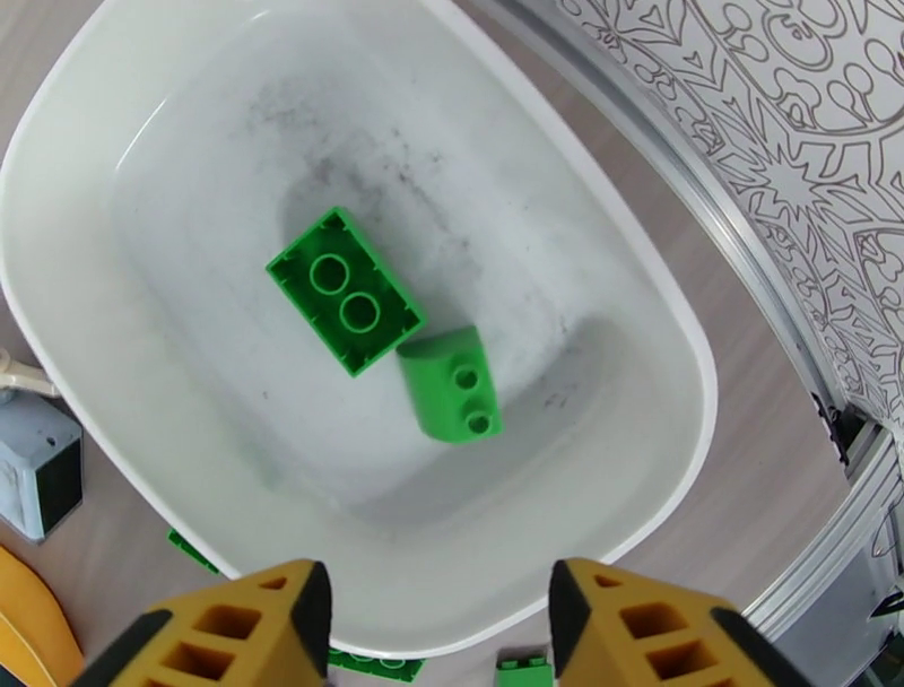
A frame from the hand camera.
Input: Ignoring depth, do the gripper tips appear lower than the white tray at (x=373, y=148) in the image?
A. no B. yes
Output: B.
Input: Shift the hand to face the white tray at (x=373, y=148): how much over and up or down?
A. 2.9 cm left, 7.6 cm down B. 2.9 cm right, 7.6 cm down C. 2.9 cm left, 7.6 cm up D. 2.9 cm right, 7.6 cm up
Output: C.
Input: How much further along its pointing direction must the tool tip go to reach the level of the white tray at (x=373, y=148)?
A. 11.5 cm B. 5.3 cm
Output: A.
